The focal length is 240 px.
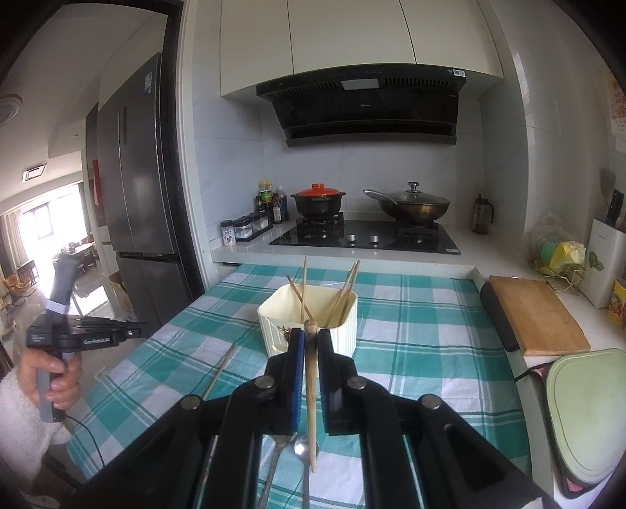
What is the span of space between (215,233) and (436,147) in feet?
3.851

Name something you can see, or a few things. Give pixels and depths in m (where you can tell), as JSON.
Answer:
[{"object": "wooden cutting board", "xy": [536, 313]}, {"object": "fridge", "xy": [136, 196], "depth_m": 0.976}, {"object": "chopstick", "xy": [310, 392]}, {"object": "wok", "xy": [407, 204], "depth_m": 0.813}, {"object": "red-lidded pot", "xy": [319, 200], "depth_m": 0.995}, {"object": "pale green board", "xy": [587, 411]}]

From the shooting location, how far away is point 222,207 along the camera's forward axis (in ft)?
3.419

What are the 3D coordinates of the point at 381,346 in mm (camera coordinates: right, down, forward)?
(154, 160, 477)

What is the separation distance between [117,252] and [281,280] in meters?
1.349

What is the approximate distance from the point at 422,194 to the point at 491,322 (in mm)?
611

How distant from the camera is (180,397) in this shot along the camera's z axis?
373 millimetres

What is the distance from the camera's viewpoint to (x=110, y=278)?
1588mm

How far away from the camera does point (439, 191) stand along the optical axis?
1084 mm

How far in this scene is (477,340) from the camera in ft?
1.422

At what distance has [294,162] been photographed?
4.237 feet

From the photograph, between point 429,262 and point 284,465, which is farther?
point 429,262

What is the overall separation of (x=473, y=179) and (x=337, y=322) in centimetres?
112.3

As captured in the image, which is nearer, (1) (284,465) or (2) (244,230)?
(1) (284,465)

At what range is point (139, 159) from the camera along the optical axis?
87.4 cm

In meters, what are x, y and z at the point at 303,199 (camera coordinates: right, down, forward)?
(-0.025, -0.311, 1.019)

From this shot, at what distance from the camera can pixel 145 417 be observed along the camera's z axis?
1.028 ft

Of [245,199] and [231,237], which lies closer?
[231,237]
